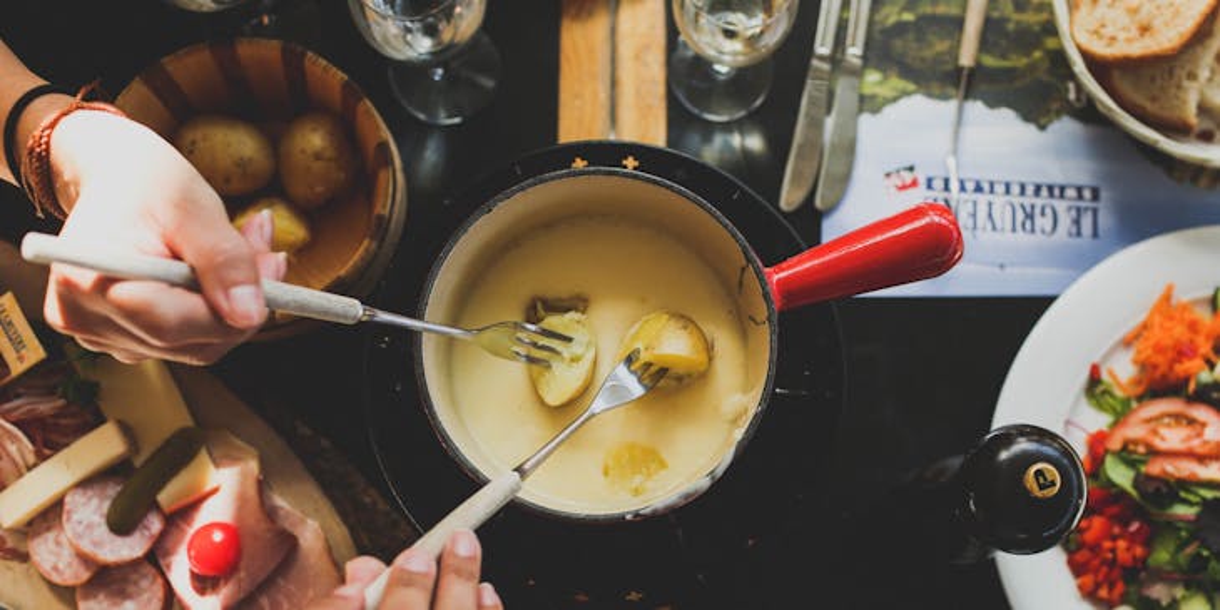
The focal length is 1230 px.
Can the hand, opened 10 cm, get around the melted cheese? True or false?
false

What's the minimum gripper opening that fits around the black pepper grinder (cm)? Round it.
7 cm

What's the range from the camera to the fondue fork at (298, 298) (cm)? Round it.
58 cm

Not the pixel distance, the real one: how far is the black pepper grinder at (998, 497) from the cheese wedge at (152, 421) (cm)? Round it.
52 cm

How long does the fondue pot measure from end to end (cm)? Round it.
30 cm

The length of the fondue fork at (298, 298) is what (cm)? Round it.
26 cm

